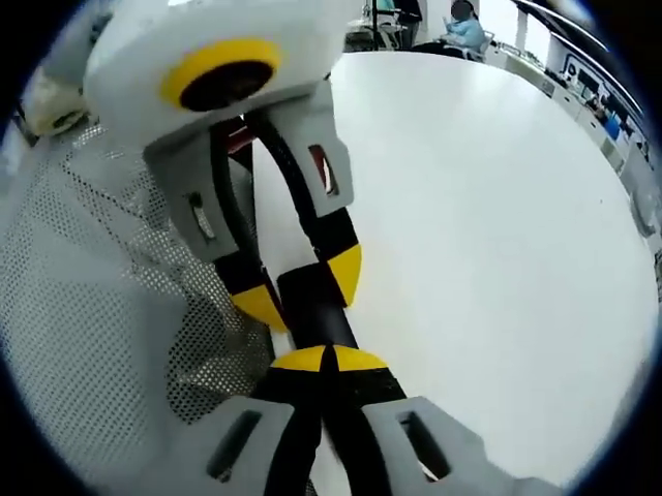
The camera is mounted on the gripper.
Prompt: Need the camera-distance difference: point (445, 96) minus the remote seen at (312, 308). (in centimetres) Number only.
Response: 14.6

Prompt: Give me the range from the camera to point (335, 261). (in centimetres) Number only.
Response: 12.4

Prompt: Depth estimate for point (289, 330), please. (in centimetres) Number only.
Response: 14.3

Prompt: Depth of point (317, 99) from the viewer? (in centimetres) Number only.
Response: 8.1

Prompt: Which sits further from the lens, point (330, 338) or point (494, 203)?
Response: point (494, 203)

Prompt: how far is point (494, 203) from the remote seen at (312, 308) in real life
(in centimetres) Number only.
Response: 20.7

